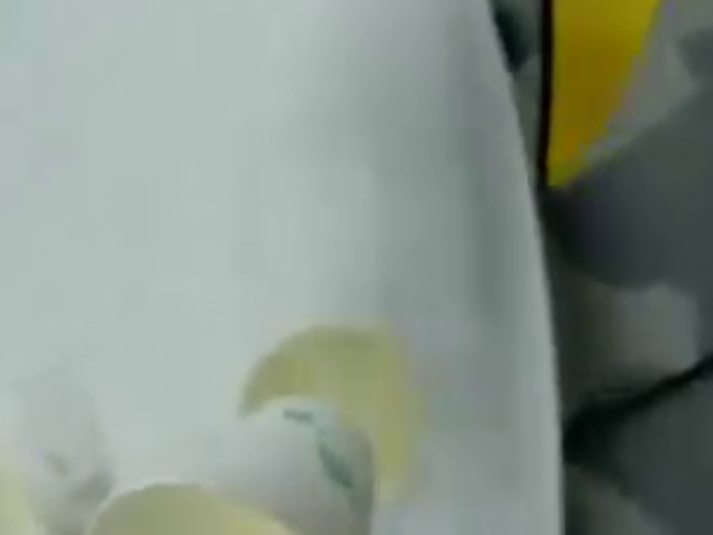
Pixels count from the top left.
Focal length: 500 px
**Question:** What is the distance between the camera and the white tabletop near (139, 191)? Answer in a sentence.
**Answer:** From the lens, the white tabletop near (139, 191) is about 26.1 centimetres away.

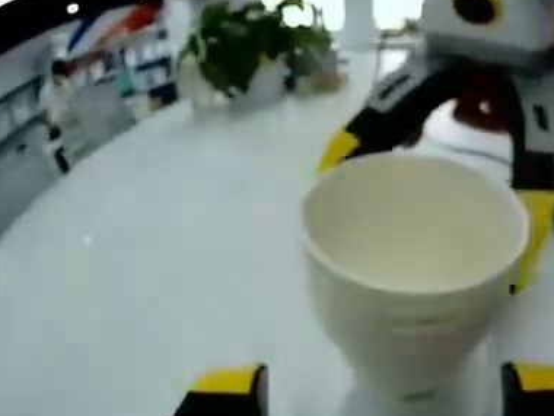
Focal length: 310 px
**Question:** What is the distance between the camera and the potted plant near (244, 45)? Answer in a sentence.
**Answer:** From the lens, the potted plant near (244, 45) is about 63.9 centimetres away.

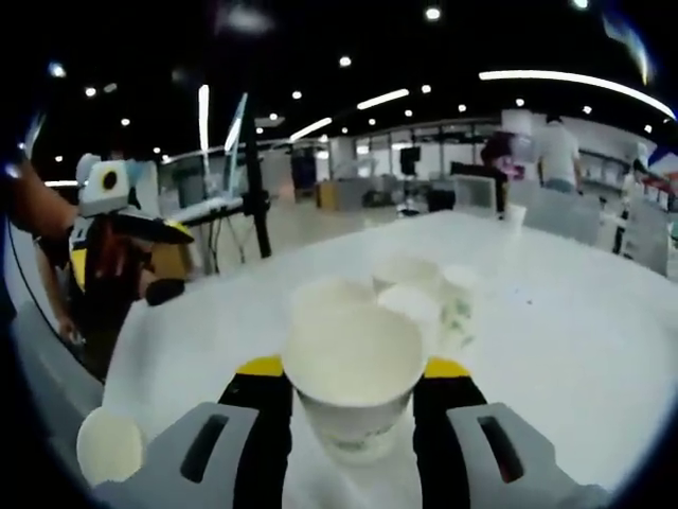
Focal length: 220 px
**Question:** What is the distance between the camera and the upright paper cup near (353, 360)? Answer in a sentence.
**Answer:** From the lens, the upright paper cup near (353, 360) is about 8.7 centimetres away.

